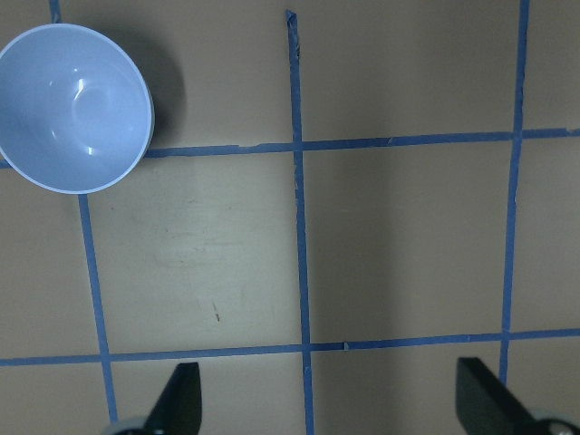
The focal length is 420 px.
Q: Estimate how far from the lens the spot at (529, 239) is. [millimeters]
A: The camera is 479 mm from the spot at (529, 239).
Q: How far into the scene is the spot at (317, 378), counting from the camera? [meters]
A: Somewhere near 0.513 m.
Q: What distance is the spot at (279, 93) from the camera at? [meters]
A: Estimated at 0.447 m.
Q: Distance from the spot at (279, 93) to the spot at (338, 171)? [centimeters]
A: It's about 10.5 cm.
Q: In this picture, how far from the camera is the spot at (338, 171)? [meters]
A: Maybe 0.464 m.
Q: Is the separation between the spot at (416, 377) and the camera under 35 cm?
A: No
